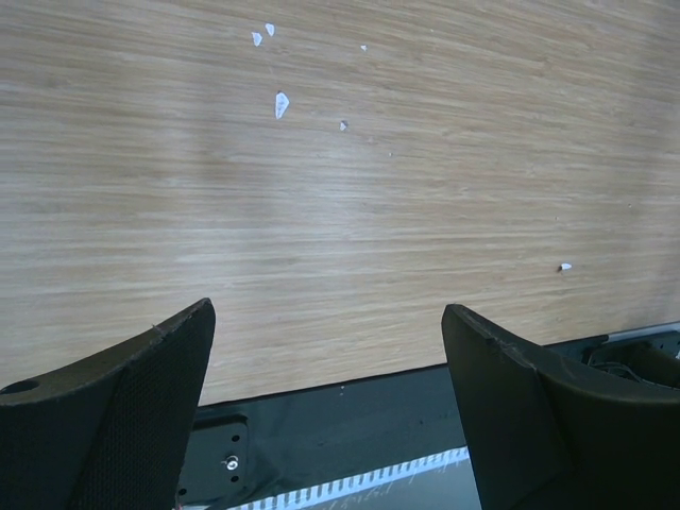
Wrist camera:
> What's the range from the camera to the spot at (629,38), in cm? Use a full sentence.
In camera coordinates, the spot at (629,38) has a depth of 38.4 centimetres.
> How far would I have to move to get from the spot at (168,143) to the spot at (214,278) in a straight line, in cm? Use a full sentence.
A straight line from the spot at (168,143) to the spot at (214,278) would be 9.4 centimetres long.
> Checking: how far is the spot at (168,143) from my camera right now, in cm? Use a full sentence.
Relative to the camera, the spot at (168,143) sits at a depth of 25.5 centimetres.
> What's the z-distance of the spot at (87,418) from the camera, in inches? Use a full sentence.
Along the camera's viewing axis, the spot at (87,418) is 2.8 inches out.
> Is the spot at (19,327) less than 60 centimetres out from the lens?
Yep.
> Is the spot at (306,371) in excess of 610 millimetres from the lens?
Nope.
